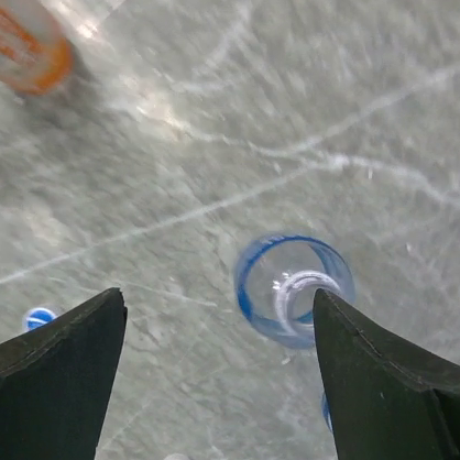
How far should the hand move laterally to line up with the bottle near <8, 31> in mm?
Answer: left by 138
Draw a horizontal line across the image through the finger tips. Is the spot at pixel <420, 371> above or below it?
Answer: below
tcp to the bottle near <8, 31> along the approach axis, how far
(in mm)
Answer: 196
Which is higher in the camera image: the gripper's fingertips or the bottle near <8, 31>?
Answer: the bottle near <8, 31>
